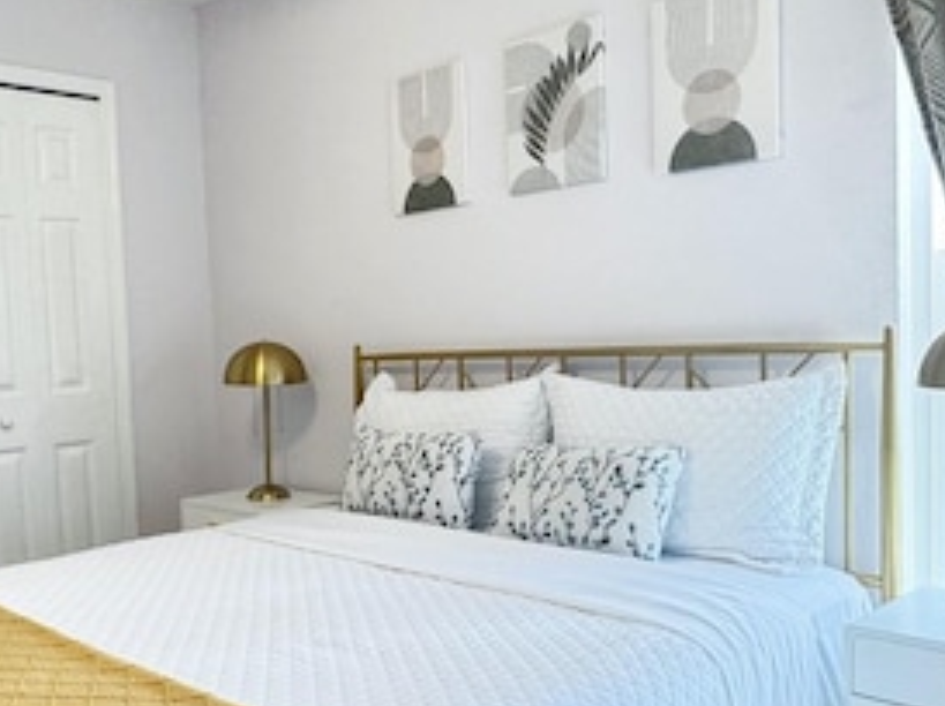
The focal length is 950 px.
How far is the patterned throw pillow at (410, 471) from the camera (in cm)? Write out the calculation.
Opposite edges: (344, 479), (476, 479)
Actual span ~ 36.0 cm
Span in pixels = 476 - 344 = 132 px
Depth = focal length * actual span / span in pixels = 950 * 36.0 / 132 = 259.1 cm
